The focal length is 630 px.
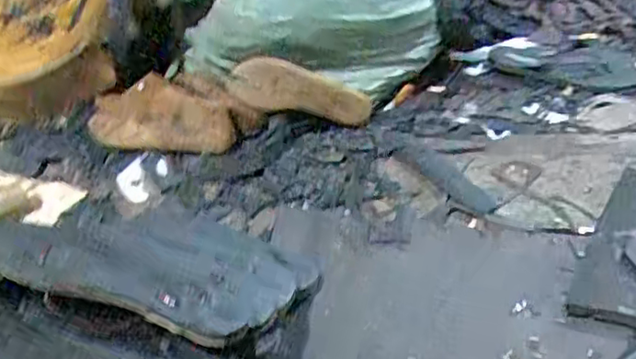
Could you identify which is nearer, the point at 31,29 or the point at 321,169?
the point at 321,169

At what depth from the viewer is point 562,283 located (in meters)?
0.702

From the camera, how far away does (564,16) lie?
1.279 meters

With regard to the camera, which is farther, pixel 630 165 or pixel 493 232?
pixel 630 165

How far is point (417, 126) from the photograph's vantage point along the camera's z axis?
1.024 metres

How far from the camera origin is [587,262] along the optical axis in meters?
0.716

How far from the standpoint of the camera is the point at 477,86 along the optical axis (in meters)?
1.120

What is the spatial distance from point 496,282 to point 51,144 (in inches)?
28.49

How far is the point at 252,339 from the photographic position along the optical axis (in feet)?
1.979

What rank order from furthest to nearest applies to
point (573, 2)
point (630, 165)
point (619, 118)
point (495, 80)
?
point (573, 2), point (495, 80), point (619, 118), point (630, 165)

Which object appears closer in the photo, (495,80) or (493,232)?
(493,232)

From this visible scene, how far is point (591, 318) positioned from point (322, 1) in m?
0.593

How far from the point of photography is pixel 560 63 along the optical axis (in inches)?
44.92

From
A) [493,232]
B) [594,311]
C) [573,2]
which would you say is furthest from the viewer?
[573,2]

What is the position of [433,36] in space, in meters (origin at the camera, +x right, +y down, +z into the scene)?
(0.200, -0.247, 1.098)

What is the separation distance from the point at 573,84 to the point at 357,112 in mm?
389

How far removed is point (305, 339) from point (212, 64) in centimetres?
55.8

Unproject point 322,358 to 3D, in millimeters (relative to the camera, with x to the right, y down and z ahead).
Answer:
(4, 185, 658)

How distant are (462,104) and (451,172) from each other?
232mm

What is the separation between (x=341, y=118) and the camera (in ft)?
3.313

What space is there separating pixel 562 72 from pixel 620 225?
445 mm

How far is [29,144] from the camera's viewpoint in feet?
3.374

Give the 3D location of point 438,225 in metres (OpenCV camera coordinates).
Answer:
(0.152, 0.057, 0.796)
